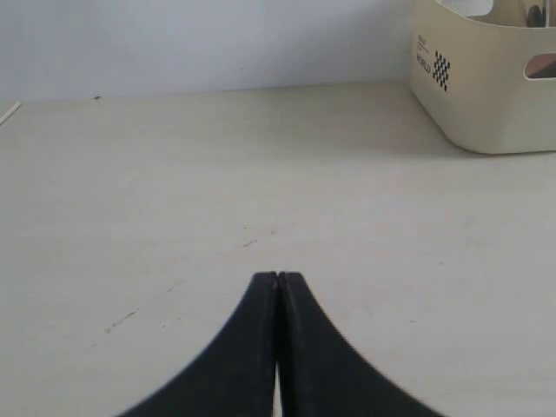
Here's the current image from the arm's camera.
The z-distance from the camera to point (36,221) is 43.1 centimeters.
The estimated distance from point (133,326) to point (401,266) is 21.8 centimeters.
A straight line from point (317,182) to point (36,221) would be 28.8 centimeters long.
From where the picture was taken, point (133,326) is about 32.3 centimeters away.
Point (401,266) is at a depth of 35.7 centimeters.
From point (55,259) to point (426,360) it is 31.7 centimeters.
